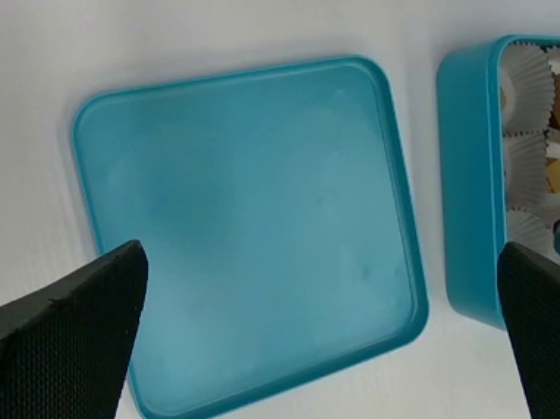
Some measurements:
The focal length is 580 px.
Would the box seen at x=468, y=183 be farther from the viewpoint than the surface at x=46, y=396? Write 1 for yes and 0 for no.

1

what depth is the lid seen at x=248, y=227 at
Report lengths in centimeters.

33.9 centimeters.

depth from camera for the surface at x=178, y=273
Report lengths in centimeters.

32.8 centimeters.

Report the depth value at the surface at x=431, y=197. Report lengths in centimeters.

37.6 centimeters.

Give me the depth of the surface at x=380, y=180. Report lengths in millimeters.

363 millimeters.

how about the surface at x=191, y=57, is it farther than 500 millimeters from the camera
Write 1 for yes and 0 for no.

0

